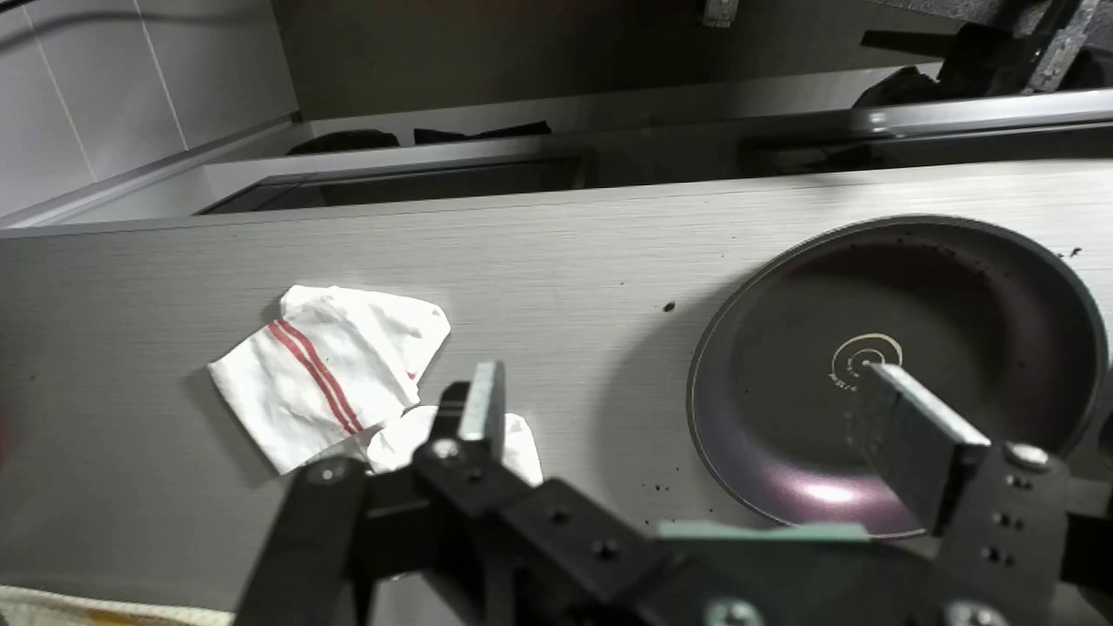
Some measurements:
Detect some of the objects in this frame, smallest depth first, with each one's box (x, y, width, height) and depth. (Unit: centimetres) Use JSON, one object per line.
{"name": "black frying pan", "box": [688, 216, 419, 321], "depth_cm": 54.1}
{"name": "white red-striped cloth", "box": [209, 286, 241, 188], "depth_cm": 63.5}

